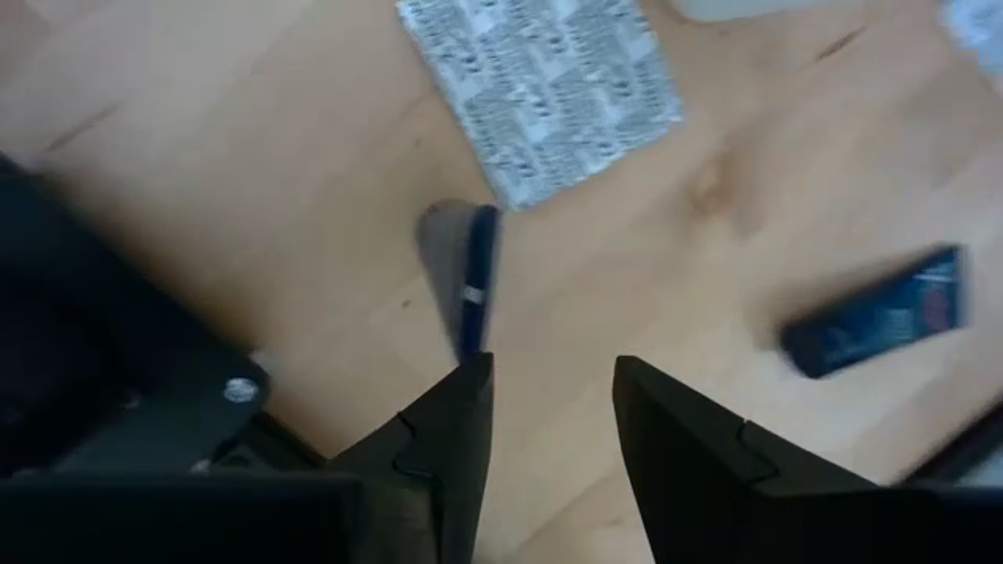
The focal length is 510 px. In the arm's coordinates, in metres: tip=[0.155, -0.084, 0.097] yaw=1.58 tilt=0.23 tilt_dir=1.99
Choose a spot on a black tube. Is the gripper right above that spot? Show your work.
Black tube: at (878, 314)
Going straight down, the gripper lands at: (475, 267)
Error right in the image: about 0.184 m
Error up in the image: about -0.027 m
Image right, in the arm's axes = (cos(yaw), sin(yaw)) = (cos(1.58), sin(1.58)) = (-0.009, 1.000)
Image up, in the arm's axes = (-sin(yaw), cos(yaw)) = (-1.000, -0.009)
Move = error right * image right + error up * image up = 0.184 * (-0.009, 1.000) + (-0.027) * (-1.000, -0.009) = (0.025, 0.184) m
Target = tip + move = (0.155, -0.084) + (0.025, 0.184) = (0.180, 0.100) m
Length of the move = sqrt(0.025^2 + 0.184^2) = 0.186 m
Lined up (within 0.02 m)? 0.186 >= 0.02, so no
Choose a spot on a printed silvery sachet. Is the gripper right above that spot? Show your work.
Printed silvery sachet: at (539, 86)
Going straight down, the gripper lands at: (475, 267)
Error right in the image: about 0.026 m
Error up in the image: about 0.072 m
Image right, in the arm's axes = (cos(yaw), sin(yaw)) = (cos(1.58), sin(1.58)) = (-0.009, 1.000)
Image up, in the arm's axes = (-sin(yaw), cos(yaw)) = (-1.000, -0.009)
Move = error right * image right + error up * image up = 0.026 * (-0.009, 1.000) + 0.072 * (-1.000, -0.009) = (-0.072, 0.025) m
Target = tip + move = (0.155, -0.084) + (-0.072, 0.025) = (0.083, -0.059) m
Length of the move = sqrt((-0.072)^2 + 0.025^2) = 0.076 m
Lined up (within 0.02 m)? 0.076 >= 0.02, so no
